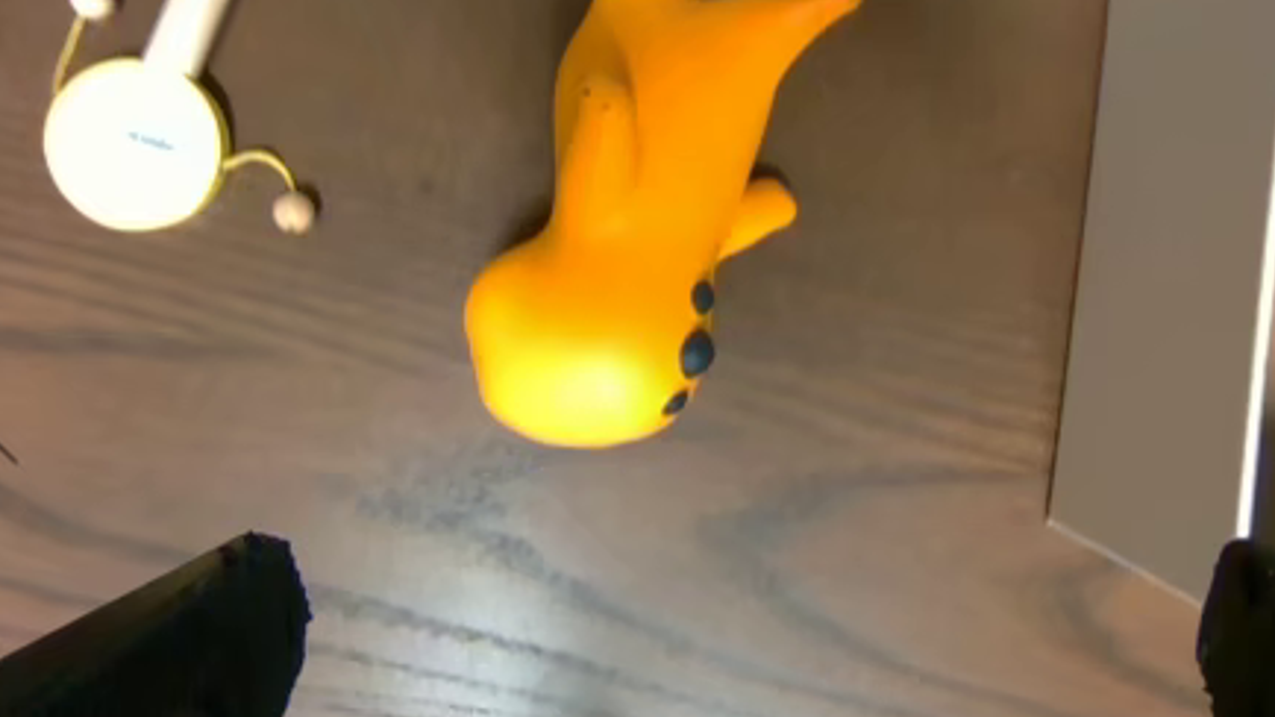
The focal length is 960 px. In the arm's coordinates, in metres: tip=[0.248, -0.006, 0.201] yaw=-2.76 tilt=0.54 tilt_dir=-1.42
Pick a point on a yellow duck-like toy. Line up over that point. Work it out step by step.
Yellow duck-like toy: pixel (591, 304)
Spot straight below the gripper: (652, 416)
Gap right in the image ≈ -0.016 m
Gap up in the image ≈ 0.029 m
Image right, in the arm's axes = (cos(yaw), sin(yaw)) = (cos(-2.76), sin(-2.76)) = (-0.928, -0.372)
Image up, in the arm's axes = (-sin(yaw), cos(yaw)) = (0.372, -0.928)
Move = gap right × image right + gap up × image up = -0.016 × (-0.928, -0.372) + 0.029 × (0.372, -0.928) = (0.026, -0.021) m
New position = tip + move = (0.248, -0.006) + (0.026, -0.021) = (0.274, -0.027) m
Distance to move = √(0.026² + (-0.021)²) = 0.033 m
Lined up before moving (within 0.02 m)? 0.033 ≥ 0.02, so no
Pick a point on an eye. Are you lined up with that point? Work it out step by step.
Eye: pixel (694, 351)
Spot straight below the gripper: (652, 416)
Gap right in the image ≈ 0.010 m
Gap up in the image ≈ 0.017 m
Image right, in the arm's axes = (cos(yaw), sin(yaw)) = (cos(-2.76), sin(-2.76)) = (-0.928, -0.372)
Image up, in the arm's axes = (-sin(yaw), cos(yaw)) = (0.372, -0.928)
Move = gap right × image right + gap up × image up = 0.010 × (-0.928, -0.372) + 0.017 × (0.372, -0.928) = (-0.003, -0.019) m
New position = tip + move = (0.248, -0.006) + (-0.003, -0.019) = (0.245, -0.025) m
Distance to move = √((-0.003)² + (-0.019)²) = 0.019 m
Lined up (within 0.02 m)? 0.019 < 0.02, so yes
